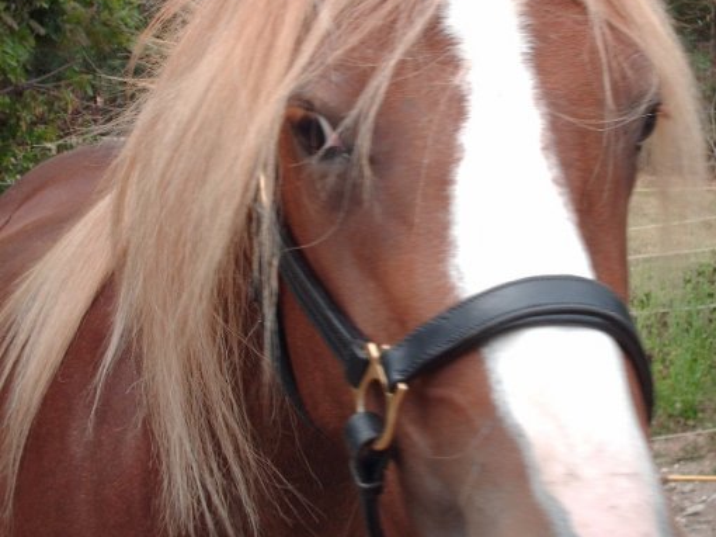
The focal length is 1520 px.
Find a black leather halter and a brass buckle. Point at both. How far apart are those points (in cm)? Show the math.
Black leather halter: at (428, 357), depth ≈ 91.3 cm
Brass buckle: at (386, 392), depth ≈ 94.7 cm
Difference across the image ≈ 3.7 cm
Depth difference = 94.7 − 91.3 = 3.4 cm
Distance = √(difference across the image² + depth difference²) = √(3.7² + 3.4²) = 5.0 cm
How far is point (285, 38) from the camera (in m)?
1.020
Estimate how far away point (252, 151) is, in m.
0.999
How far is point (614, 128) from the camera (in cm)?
100.5
